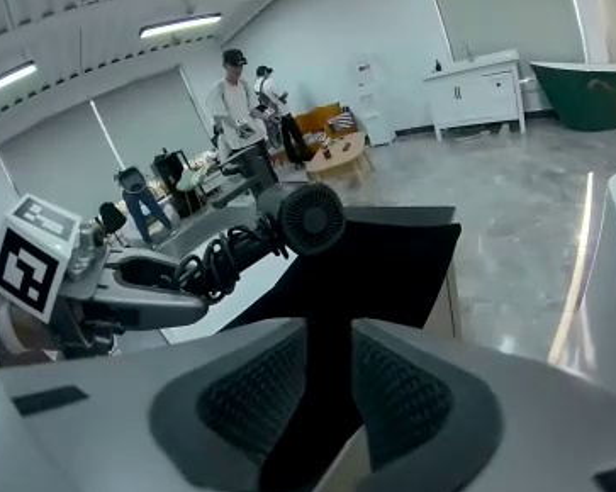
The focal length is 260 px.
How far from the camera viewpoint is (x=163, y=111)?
394.0cm

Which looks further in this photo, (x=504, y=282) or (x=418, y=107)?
(x=418, y=107)

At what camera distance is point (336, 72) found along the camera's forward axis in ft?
10.464

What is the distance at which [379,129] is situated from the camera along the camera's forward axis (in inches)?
126.18

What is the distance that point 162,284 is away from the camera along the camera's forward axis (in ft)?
0.909

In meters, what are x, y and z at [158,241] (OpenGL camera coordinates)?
(-2.232, 0.001, -3.586)

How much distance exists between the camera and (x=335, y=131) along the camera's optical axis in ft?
11.009

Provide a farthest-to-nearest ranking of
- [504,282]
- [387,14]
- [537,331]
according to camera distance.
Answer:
1. [387,14]
2. [504,282]
3. [537,331]

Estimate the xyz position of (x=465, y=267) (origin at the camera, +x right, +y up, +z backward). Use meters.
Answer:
(0.810, -0.136, -1.192)

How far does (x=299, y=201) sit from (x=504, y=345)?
1060 millimetres

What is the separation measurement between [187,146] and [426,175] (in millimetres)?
4276

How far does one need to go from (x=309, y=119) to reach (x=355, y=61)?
1.166 meters

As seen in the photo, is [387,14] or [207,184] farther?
[207,184]

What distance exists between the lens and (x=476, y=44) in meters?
1.959

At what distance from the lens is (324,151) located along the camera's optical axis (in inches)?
80.56

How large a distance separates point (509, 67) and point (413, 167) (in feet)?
4.666

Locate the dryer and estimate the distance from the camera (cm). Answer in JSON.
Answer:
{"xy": [297, 223], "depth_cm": 23.2}

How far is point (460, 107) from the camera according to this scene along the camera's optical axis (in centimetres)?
217.0
